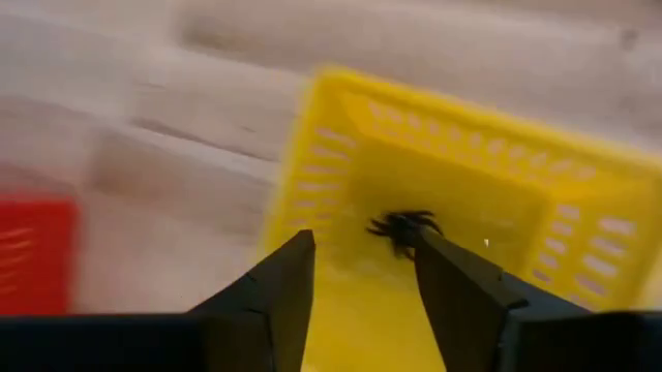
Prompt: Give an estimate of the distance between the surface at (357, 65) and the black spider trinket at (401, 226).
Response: 3.1 inches

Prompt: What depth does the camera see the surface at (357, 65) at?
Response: 6.3 inches

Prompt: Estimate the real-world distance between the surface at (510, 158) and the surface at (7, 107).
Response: 11.4 inches

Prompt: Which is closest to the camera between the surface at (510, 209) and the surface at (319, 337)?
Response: the surface at (510, 209)

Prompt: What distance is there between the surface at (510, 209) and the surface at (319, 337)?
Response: 4.4 inches

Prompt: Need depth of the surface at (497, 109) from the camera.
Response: 5.8 inches

